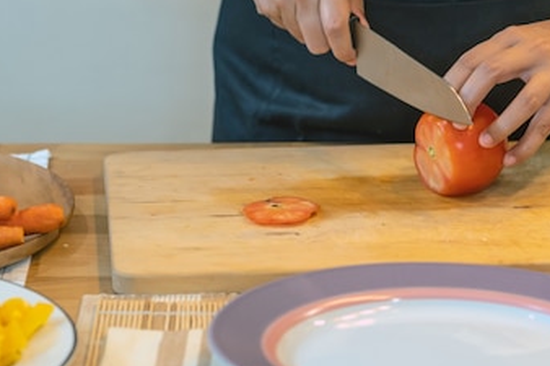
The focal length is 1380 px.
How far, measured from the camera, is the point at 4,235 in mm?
1283

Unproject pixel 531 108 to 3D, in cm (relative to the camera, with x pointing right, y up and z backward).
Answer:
(26, 8, -141)

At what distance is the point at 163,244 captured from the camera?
130cm

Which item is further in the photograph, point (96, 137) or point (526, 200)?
point (96, 137)

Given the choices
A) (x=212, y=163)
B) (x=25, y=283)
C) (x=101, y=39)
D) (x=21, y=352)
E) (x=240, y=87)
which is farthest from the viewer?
(x=101, y=39)

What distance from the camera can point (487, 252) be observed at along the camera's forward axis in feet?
4.20

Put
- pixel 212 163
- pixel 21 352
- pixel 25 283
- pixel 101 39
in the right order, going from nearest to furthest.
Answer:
pixel 21 352 < pixel 25 283 < pixel 212 163 < pixel 101 39

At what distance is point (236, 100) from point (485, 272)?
30.8 inches

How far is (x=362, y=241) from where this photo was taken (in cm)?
131

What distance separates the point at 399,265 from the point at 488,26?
24.9 inches

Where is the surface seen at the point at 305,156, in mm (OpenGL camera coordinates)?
(34, 30, -1567)

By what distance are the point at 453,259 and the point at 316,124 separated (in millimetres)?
477

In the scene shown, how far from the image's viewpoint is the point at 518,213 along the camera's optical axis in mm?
1373

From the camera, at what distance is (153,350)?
107 cm

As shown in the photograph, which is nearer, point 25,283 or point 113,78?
point 25,283

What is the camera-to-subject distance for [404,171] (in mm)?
1507

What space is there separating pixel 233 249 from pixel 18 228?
20cm

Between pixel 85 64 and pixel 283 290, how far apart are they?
1.48m

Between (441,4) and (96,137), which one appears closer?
(441,4)

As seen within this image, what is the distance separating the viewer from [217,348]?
953mm

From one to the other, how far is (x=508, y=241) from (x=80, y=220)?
45 centimetres

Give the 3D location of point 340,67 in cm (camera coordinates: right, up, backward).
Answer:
(8, 14, -169)

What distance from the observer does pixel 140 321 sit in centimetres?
115
